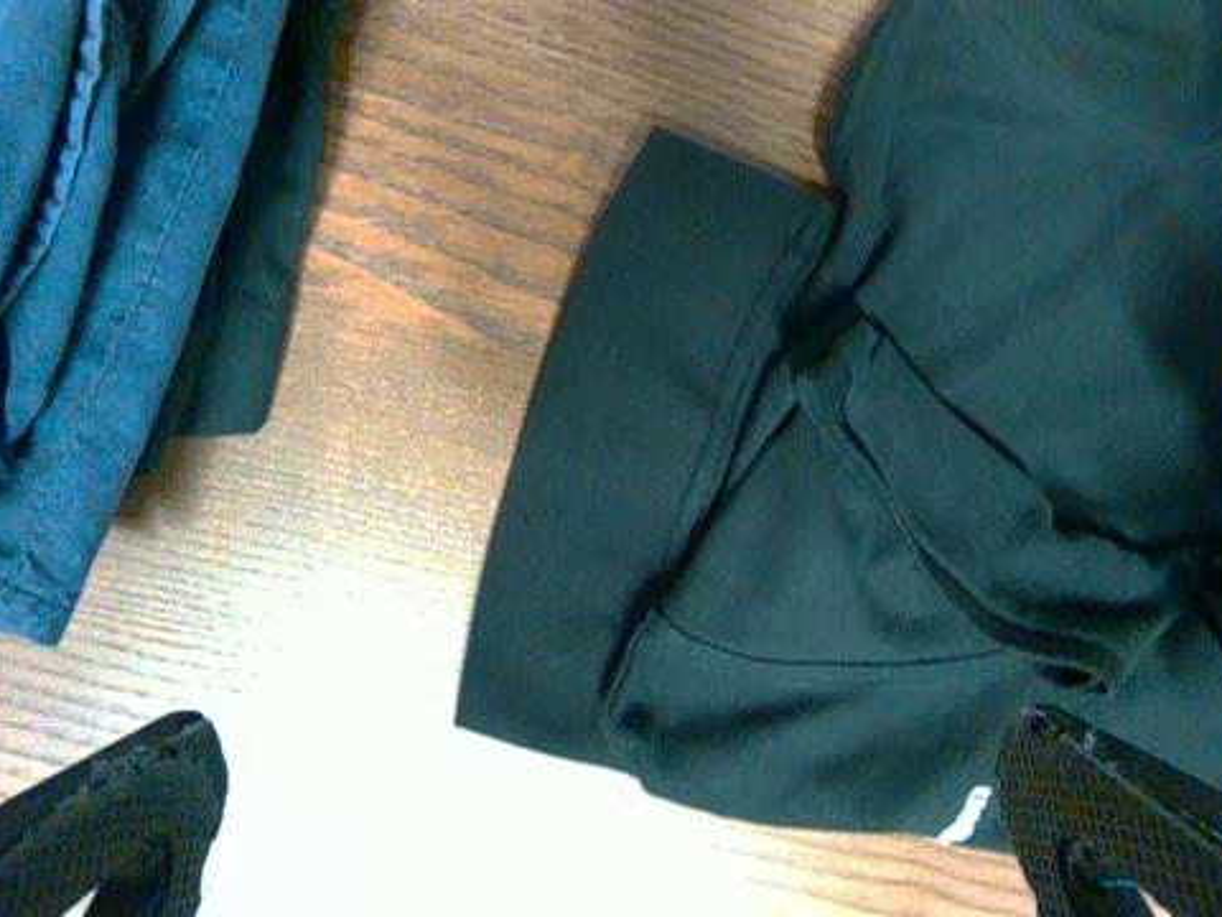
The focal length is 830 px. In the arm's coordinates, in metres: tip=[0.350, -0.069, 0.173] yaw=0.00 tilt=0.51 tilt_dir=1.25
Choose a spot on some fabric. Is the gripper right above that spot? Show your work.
Fabric: at (922, 406)
Spot straight below the gripper: (516, 574)
Offset right in the image ≈ 0.140 m
Offset up in the image ≈ 0.059 m
Image right, in the arm's axes = (cos(yaw), sin(yaw)) = (cos(0.00), sin(0.00)) = (1.000, 0.000)
Image up, in the arm's axes = (-sin(yaw), cos(yaw)) = (0.000, 1.000)
Move = offset right × image right + offset up × image up = 0.140 × (1.000, 0.000) + 0.059 × (0.000, 1.000) = (0.140, 0.059) m
Target = tip + move = (0.350, -0.069) + (0.140, 0.059) = (0.490, -0.010) m
Length of the move = √(0.140² + 0.059²) = 0.152 m
Lined up (within 0.02 m)? 0.152 ≥ 0.02, so no
